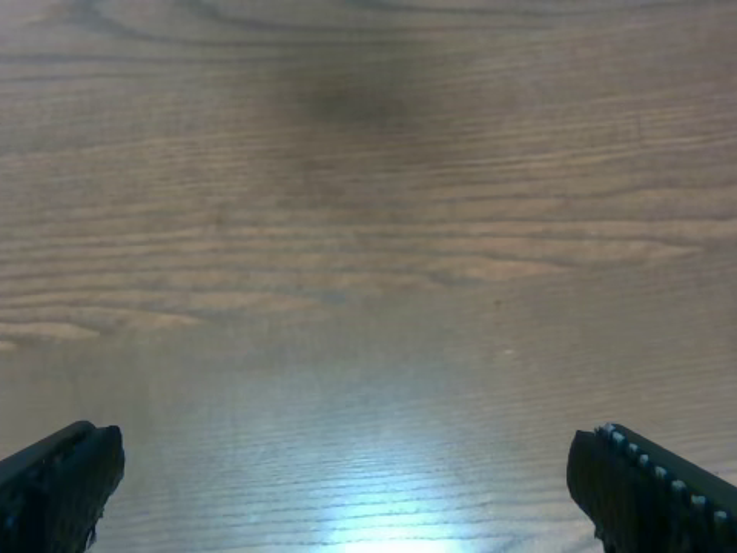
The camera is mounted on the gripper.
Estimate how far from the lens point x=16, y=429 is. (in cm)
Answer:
34 cm
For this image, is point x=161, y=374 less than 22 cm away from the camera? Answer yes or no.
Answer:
no
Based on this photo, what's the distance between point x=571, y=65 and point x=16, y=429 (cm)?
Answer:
49 cm
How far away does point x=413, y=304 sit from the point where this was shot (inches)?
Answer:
14 in
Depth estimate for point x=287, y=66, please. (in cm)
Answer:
38 cm
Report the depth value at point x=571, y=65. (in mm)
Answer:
391 mm
